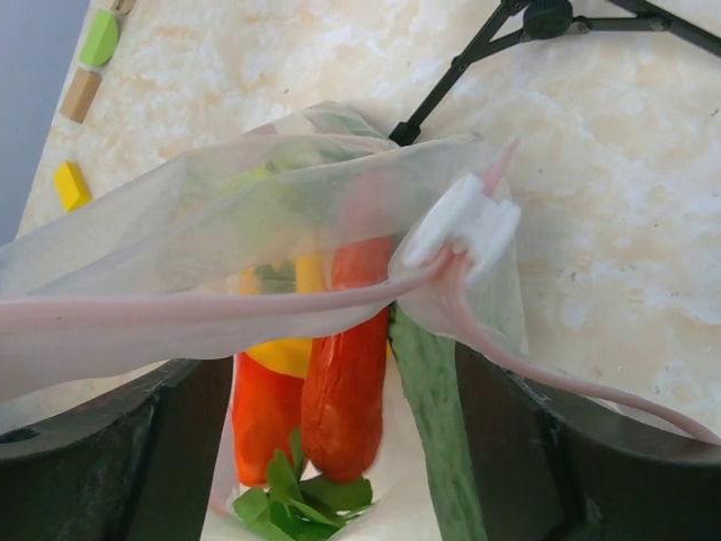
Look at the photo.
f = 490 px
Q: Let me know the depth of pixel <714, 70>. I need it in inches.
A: 9.5 inches
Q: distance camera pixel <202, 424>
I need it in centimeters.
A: 11.6 centimeters
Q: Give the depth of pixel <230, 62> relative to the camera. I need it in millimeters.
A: 400 millimeters
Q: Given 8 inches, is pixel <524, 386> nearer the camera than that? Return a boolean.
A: True
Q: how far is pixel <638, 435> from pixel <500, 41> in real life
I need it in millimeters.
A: 245 millimeters
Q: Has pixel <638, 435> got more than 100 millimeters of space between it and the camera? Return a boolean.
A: False
